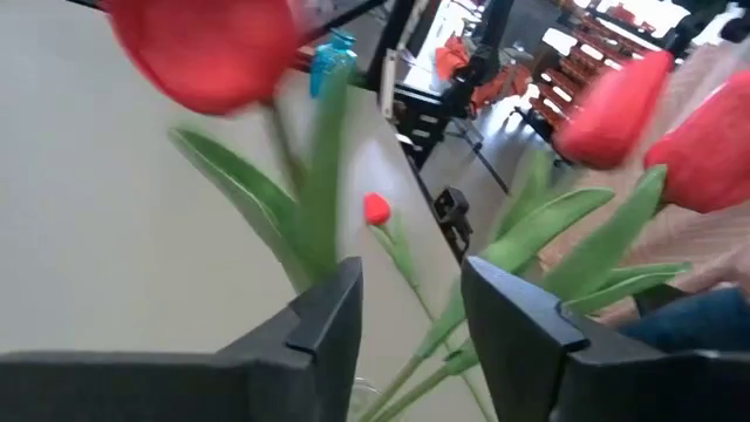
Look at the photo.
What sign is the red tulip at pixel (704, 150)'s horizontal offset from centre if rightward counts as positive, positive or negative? Positive.
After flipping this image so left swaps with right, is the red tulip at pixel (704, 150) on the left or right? Left.
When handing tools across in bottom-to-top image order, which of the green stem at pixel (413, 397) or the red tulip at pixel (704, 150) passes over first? The green stem.
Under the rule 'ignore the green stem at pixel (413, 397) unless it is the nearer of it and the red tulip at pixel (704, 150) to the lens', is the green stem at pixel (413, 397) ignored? Yes.
